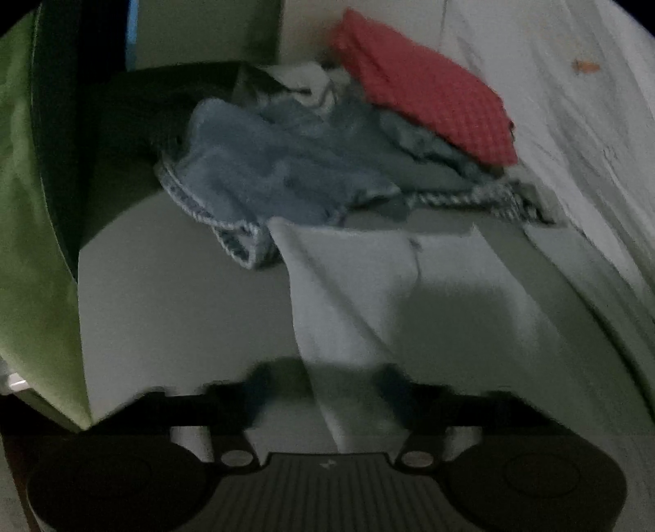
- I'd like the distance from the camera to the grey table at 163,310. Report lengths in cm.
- 19.1 cm
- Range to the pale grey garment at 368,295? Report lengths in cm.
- 22.2 cm
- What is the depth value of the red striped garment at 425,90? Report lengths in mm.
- 306 mm
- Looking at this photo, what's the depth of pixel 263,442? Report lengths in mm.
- 150 mm
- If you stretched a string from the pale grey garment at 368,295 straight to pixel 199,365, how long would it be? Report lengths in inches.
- 5.0 in
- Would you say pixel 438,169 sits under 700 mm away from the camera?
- yep
